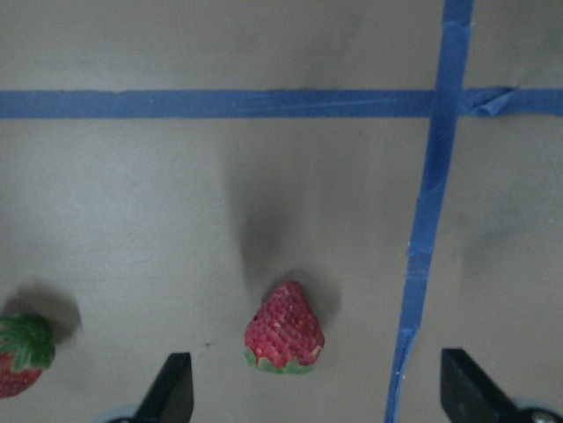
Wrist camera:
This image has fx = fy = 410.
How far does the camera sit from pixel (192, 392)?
14.8 centimetres
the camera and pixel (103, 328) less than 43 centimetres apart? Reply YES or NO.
YES
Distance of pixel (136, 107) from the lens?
14.5 centimetres
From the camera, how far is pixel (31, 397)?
19.7 centimetres
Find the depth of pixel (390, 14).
13.6 centimetres
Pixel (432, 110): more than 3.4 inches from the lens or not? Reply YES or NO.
YES
